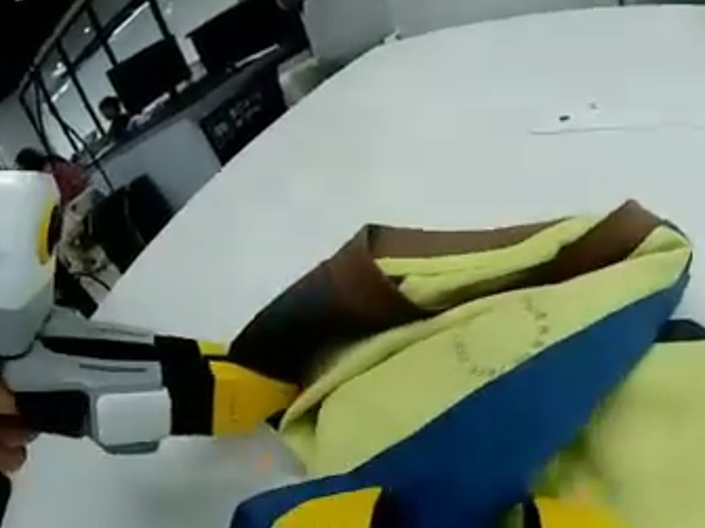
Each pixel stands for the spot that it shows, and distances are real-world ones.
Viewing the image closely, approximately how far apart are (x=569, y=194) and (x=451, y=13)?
2264 millimetres

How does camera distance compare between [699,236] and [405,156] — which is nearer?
[699,236]

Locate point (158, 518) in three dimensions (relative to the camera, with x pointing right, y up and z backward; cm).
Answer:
(-12.0, -14.0, -20.8)

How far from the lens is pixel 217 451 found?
0.237 m

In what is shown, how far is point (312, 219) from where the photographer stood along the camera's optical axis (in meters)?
0.453

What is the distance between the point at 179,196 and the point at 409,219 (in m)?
1.956

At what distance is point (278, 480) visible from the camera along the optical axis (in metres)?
0.206

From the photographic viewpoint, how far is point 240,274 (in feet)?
1.341

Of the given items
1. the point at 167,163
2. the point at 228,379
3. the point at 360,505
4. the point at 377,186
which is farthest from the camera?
the point at 167,163

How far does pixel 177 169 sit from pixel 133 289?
5.512 ft

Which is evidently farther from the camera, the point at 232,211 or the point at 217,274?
the point at 232,211

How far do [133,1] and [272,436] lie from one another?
4.801 m

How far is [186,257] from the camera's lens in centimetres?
49.4

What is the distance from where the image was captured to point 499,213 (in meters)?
0.343

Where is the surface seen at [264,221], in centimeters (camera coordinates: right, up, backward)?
(-10.1, 4.7, -49.4)

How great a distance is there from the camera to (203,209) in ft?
2.071

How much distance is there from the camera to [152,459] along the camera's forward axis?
249mm
